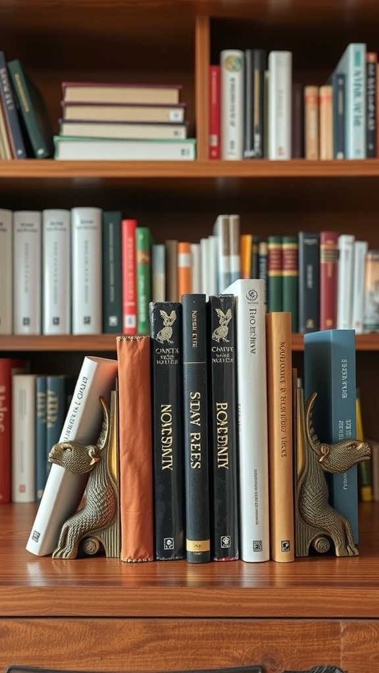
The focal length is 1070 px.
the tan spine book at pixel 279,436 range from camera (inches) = 36.1
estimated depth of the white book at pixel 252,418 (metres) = 0.917
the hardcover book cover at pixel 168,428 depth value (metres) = 0.927
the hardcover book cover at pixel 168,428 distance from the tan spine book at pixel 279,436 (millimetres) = 97
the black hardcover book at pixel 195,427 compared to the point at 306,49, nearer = black hardcover book at pixel 195,427
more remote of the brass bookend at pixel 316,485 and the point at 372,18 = point at 372,18
